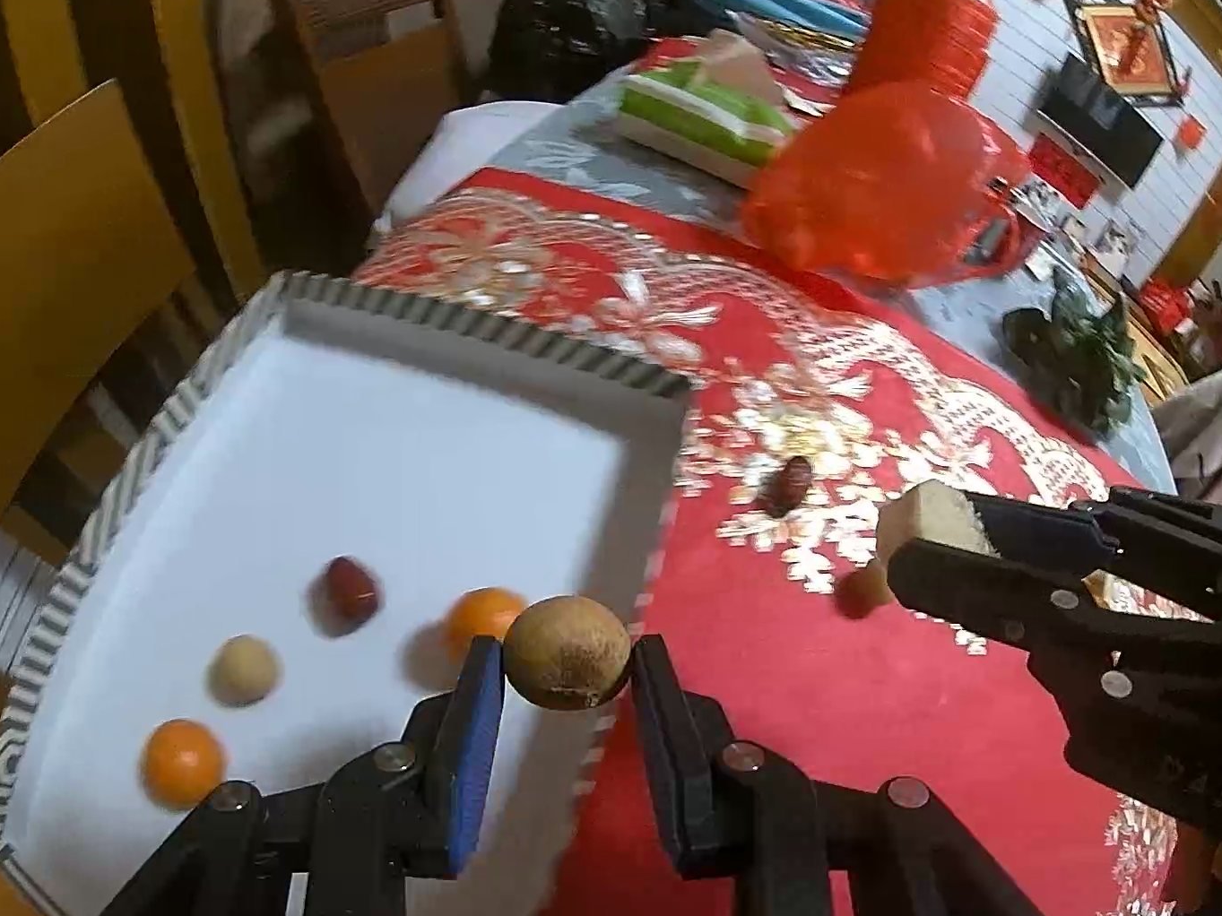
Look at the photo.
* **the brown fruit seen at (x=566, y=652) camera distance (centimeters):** 11.0
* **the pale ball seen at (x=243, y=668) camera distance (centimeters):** 16.9
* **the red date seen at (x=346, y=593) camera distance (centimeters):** 19.2
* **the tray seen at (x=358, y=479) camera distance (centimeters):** 23.2
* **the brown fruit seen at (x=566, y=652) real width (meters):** 0.027
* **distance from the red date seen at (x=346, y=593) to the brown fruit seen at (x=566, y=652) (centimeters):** 11.6
